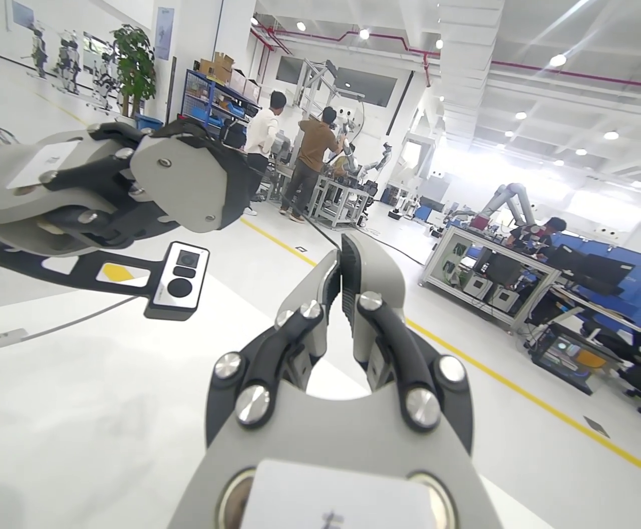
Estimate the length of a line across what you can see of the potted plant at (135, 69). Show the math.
Actual size ≈ 55.5 cm
Endpoints: (118, 72), (153, 67)
Apparent size = √((153 − 118)² + (72 − 67)²) = 35 px
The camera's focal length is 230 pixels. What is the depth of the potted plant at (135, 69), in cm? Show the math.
Depth = focal length × actual size / apparent size = 230 × 55.5 / 35 = 364.7 cm
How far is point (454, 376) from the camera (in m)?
0.065
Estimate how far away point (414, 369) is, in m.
0.063
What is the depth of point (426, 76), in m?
4.943
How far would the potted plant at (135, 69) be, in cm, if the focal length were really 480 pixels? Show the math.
Depth = focal length × actual size / apparent size = 480 × 55.5 / 35 = 761.1 cm
